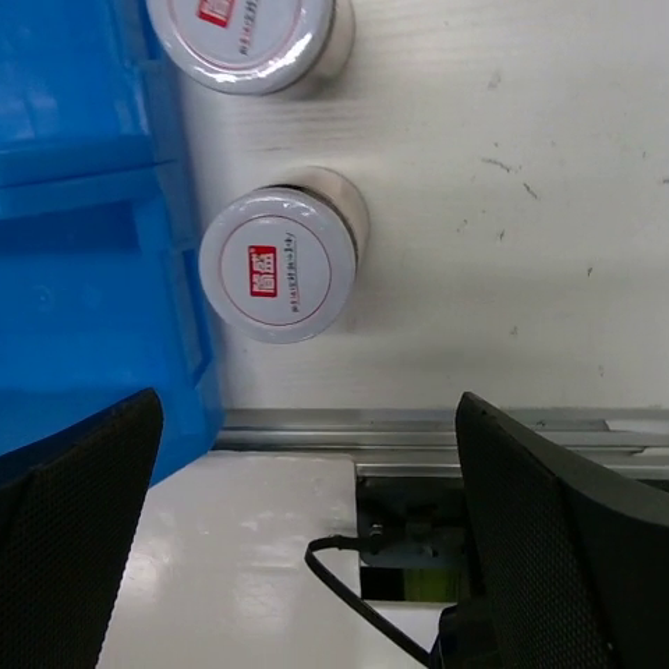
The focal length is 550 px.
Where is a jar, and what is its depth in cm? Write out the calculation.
Position in the image: (282, 251)
Edges: (256, 190), (325, 328)
Size in the image = √((325 − 256)² + (328 − 190)²) = 154 px
True size ≈ 5.8 cm
Distance from the camera = focal length × true size ÷ size in the image = 550 × 5.8 ÷ 154 = 20.7 cm
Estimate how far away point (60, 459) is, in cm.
9.5
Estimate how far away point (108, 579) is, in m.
0.114
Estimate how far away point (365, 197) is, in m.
0.287
